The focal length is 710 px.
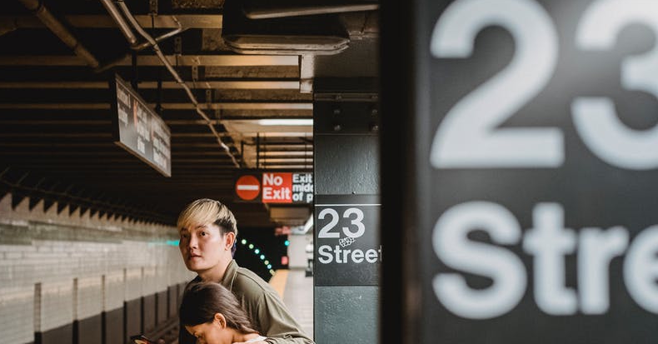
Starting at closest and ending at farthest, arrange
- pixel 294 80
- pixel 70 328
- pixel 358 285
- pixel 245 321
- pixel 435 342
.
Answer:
pixel 435 342, pixel 245 321, pixel 358 285, pixel 294 80, pixel 70 328

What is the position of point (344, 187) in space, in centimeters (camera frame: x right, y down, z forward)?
(13, 13, 584)

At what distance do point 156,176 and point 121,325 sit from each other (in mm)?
9173

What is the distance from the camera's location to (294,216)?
55.0 ft

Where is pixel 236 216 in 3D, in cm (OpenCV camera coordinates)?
(-367, 182, 2873)

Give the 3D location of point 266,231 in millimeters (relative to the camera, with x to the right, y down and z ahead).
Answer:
(-3986, 3852, 45578)

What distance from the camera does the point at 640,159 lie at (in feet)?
3.60

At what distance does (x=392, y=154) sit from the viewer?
3.52 feet

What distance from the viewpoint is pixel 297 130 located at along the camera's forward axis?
9.58 metres

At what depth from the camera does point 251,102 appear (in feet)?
27.9

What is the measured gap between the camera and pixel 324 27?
149 inches

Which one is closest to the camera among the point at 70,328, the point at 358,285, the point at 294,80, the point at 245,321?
the point at 245,321

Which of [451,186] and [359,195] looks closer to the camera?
[451,186]

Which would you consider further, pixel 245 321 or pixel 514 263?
pixel 245 321

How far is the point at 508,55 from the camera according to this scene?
1.11 metres

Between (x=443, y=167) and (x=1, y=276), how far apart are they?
44.7ft

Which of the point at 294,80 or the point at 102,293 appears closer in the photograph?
the point at 294,80

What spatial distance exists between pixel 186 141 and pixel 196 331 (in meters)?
8.75

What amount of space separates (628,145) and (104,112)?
844 centimetres

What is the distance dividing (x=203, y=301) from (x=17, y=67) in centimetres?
520

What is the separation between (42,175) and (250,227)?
29.3m

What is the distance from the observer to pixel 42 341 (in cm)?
1560

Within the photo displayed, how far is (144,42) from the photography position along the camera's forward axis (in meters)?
5.64
